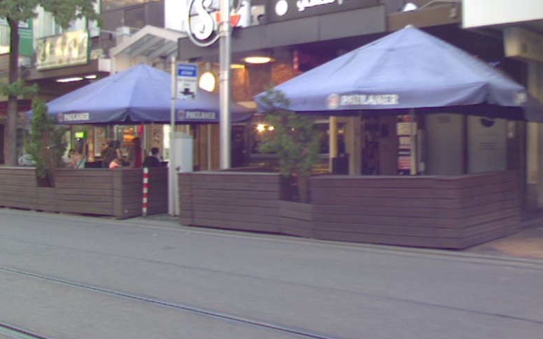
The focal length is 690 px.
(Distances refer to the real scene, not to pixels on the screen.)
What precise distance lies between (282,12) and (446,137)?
458cm

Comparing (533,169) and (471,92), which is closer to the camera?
(471,92)

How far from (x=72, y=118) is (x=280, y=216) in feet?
21.5

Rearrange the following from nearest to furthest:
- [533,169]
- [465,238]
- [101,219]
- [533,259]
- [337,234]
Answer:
[533,259] < [465,238] < [337,234] < [533,169] < [101,219]

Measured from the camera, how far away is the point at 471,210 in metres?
9.41

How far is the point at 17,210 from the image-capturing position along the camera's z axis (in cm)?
1726

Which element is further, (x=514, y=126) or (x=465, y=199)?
(x=514, y=126)

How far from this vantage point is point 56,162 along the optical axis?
16467mm

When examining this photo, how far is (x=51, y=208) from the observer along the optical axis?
16.1m

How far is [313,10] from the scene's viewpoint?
1421cm

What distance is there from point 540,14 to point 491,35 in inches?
77.7

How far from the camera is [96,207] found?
14838 millimetres

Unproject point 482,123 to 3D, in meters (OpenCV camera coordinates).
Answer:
(4.63, -0.98, 15.01)

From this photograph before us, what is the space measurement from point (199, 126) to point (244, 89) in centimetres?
159

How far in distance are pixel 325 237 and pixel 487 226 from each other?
244 cm

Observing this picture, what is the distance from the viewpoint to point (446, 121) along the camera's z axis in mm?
15413

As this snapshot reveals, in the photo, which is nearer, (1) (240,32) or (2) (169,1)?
(1) (240,32)

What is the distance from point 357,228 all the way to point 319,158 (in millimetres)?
1353

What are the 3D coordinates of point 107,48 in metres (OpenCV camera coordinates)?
(-5.51, -3.98, 23.51)

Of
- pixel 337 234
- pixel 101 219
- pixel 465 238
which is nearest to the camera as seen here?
pixel 465 238

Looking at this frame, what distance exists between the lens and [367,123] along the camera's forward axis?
17.8 meters

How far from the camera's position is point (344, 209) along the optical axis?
34.2ft

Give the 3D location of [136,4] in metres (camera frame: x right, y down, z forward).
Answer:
(-4.36, -5.22, 22.51)
